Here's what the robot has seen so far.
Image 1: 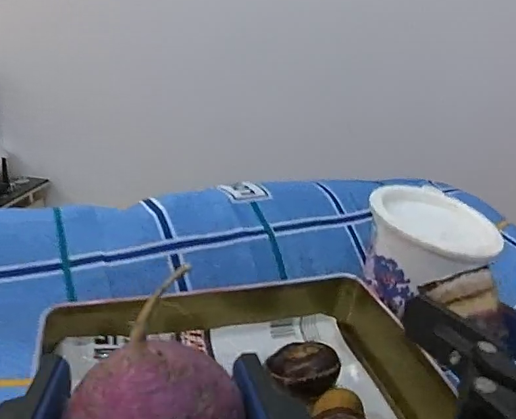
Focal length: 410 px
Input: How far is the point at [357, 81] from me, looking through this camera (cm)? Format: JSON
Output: {"value_cm": 108.4}
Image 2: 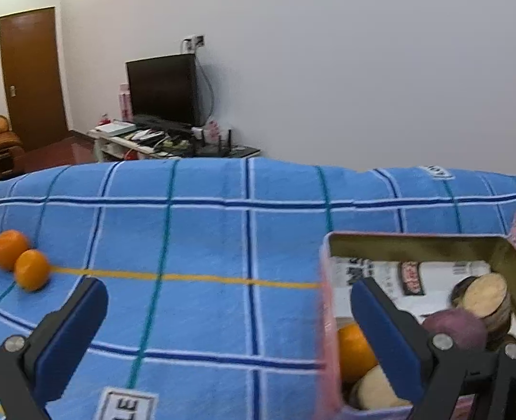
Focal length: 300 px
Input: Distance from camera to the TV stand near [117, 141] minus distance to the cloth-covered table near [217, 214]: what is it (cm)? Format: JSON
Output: {"value_cm": 155.8}
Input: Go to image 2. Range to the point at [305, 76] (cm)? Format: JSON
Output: {"value_cm": 125.4}
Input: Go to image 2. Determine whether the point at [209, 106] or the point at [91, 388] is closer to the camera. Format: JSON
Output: {"value": "point at [91, 388]"}
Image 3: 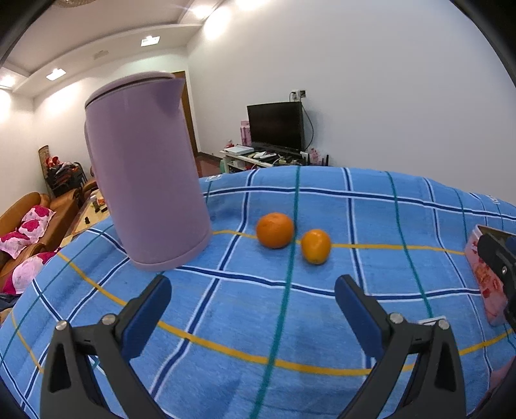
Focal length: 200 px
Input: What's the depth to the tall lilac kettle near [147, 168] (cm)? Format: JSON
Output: {"value_cm": 17.6}
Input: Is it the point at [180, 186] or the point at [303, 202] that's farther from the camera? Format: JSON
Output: {"value": "point at [303, 202]"}
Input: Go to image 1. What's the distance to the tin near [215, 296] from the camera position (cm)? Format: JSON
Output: {"value_cm": 23.6}
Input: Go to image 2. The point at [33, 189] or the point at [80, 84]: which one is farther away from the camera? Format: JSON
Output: {"value": "point at [80, 84]"}
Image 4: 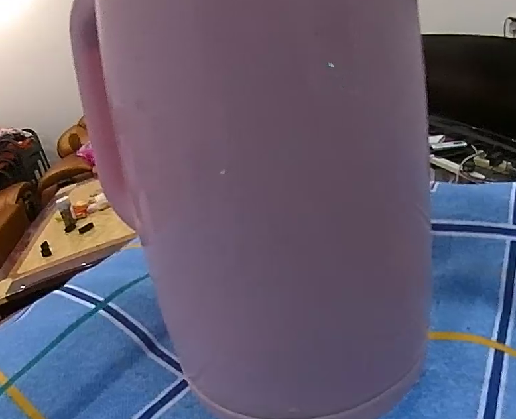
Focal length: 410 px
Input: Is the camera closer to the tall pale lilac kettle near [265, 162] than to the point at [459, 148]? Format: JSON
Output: {"value": true}
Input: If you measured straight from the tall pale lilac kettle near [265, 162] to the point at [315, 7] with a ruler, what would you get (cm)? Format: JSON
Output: {"value_cm": 4.9}
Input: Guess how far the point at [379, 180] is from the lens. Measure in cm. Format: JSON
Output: {"value_cm": 13.2}
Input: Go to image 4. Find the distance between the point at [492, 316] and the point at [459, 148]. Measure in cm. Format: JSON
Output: {"value_cm": 161.1}
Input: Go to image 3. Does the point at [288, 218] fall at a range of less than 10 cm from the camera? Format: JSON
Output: {"value": false}
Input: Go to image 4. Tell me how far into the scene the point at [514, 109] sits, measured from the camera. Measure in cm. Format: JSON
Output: {"value_cm": 136.0}
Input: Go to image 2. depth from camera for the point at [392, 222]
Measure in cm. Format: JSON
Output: {"value_cm": 27.3}
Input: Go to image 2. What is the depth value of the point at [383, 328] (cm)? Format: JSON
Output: {"value_cm": 8.6}
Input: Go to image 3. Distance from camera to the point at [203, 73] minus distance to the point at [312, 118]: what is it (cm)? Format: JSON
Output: {"value_cm": 126.3}
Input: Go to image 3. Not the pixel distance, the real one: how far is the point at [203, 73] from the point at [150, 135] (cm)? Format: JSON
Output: {"value_cm": 371.7}
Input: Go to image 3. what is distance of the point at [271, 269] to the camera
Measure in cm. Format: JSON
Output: {"value_cm": 21.1}
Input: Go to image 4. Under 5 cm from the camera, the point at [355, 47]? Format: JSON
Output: {"value": false}
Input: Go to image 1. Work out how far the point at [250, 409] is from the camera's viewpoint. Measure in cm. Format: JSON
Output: {"value_cm": 9.3}
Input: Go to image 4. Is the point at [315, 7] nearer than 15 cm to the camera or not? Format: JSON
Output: {"value": true}
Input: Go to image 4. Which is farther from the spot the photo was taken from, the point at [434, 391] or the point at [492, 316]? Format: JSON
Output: {"value": "point at [492, 316]"}
